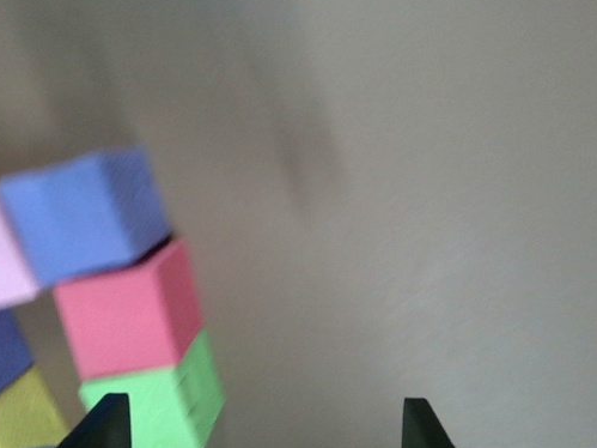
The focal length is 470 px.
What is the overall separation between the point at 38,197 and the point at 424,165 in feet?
0.717

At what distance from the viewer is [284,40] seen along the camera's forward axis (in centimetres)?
27.5

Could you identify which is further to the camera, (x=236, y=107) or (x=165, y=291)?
(x=236, y=107)

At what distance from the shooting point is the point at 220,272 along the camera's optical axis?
1.008 feet

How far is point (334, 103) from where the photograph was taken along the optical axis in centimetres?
28.1

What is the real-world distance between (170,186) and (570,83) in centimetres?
24.8

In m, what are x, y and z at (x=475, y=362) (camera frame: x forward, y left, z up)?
(0.310, -0.120, -0.094)

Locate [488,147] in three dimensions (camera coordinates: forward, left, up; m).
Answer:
(0.281, -0.115, 0.046)

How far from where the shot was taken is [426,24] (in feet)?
0.885

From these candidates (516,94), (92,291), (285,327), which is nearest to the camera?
(92,291)

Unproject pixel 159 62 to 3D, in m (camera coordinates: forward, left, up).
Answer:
(0.282, 0.083, 0.096)

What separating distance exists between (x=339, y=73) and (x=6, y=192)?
0.195m

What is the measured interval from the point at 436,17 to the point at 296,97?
9.1cm

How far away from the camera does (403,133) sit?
0.927 ft

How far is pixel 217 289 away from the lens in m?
0.310

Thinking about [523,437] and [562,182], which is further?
[523,437]

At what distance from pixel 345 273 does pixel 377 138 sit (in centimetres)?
8.8

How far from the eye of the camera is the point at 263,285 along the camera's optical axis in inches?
12.09

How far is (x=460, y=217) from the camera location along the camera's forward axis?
0.291 metres

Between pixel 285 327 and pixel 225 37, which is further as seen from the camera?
pixel 285 327

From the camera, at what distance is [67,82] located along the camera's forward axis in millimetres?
287

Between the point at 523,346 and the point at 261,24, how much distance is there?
0.867ft

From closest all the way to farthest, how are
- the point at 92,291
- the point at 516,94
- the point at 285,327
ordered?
the point at 92,291 → the point at 516,94 → the point at 285,327
